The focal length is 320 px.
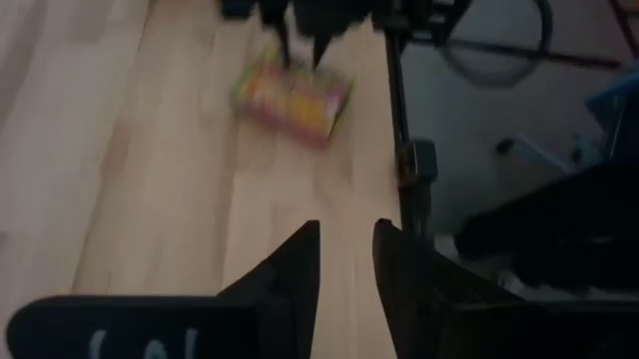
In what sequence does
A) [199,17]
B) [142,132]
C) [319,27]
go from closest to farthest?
[319,27], [142,132], [199,17]

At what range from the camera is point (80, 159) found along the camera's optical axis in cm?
34.2

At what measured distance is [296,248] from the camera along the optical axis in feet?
0.264

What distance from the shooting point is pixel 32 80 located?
36.2cm

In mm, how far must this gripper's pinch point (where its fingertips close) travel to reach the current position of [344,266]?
256

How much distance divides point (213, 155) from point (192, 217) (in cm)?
7.5

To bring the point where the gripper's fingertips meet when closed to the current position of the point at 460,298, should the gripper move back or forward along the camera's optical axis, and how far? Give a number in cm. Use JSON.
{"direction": "back", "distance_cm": 5.2}

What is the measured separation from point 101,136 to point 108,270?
14.8cm

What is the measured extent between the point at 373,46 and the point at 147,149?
1.097 ft

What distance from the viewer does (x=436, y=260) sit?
0.245 feet

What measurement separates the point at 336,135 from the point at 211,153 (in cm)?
15.2

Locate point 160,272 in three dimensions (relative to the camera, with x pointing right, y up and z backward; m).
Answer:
(-0.161, -0.090, -0.319)

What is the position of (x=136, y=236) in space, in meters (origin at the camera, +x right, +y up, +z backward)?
(-0.189, -0.055, -0.326)

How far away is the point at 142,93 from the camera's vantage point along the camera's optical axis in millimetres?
380

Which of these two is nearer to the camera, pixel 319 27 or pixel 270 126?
pixel 319 27

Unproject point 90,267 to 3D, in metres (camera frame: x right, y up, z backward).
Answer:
(-0.224, -0.083, -0.310)

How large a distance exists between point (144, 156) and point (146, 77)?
0.344 feet

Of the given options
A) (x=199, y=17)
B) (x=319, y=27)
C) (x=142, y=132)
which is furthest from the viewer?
(x=199, y=17)

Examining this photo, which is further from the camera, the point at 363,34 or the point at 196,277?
the point at 363,34

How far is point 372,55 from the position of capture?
46.3cm

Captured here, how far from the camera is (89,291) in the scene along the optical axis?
303 mm

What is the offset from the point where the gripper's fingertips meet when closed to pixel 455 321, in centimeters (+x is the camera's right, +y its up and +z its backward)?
(1.3, -0.5, 5.4)

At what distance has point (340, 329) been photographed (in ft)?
1.089

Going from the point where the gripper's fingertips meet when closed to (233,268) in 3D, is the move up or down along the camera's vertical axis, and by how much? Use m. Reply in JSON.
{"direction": "down", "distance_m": 0.070}

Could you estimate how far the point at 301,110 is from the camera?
0.401 meters

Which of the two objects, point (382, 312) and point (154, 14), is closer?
point (382, 312)

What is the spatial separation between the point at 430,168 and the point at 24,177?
429 mm
